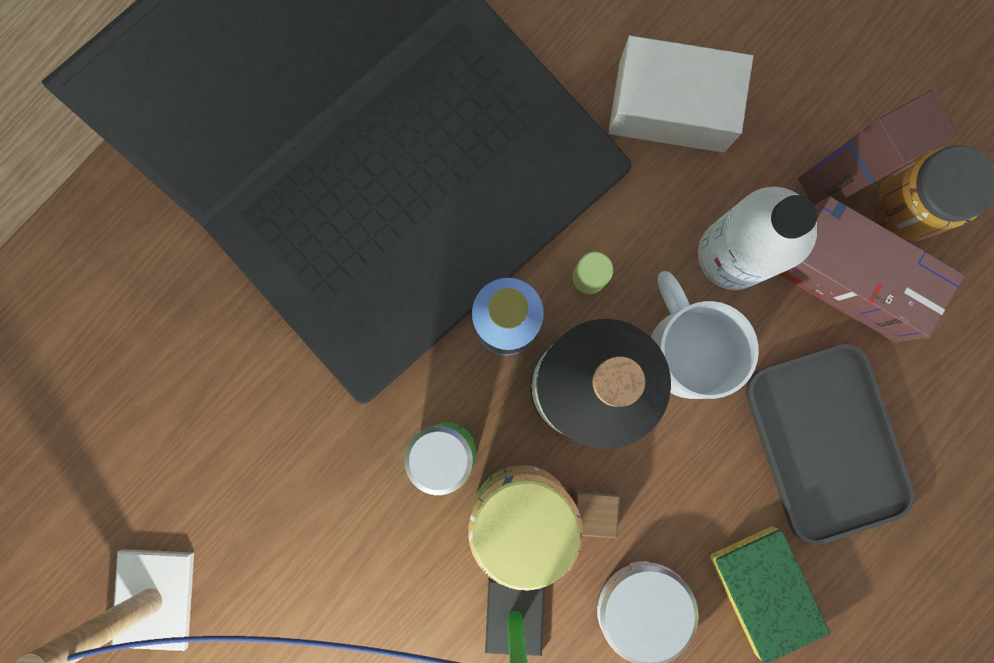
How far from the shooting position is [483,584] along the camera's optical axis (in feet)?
2.955

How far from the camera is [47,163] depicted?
1619 mm

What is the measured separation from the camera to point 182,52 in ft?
2.582

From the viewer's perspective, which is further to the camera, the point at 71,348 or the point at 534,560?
the point at 71,348

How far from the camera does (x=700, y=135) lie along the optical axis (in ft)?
2.901

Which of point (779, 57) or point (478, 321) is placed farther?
point (779, 57)

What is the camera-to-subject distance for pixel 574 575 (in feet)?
2.956

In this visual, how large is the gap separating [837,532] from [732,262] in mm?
275

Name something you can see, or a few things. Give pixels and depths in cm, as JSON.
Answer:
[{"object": "tray", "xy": [829, 444], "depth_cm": 90.6}, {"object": "bottle", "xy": [507, 315], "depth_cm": 75.5}]

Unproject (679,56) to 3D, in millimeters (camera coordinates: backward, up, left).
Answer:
(-862, 236, -156)

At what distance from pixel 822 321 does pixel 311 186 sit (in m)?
0.480

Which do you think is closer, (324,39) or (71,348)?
(324,39)

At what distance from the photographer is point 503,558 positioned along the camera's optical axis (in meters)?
0.762

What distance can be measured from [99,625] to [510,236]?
46.3 centimetres

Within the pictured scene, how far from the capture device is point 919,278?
84.2 cm

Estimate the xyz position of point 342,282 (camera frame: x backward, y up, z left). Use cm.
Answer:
(-90.6, 4.4, 13.9)

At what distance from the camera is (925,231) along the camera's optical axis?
2.859 ft

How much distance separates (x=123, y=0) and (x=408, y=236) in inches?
39.61
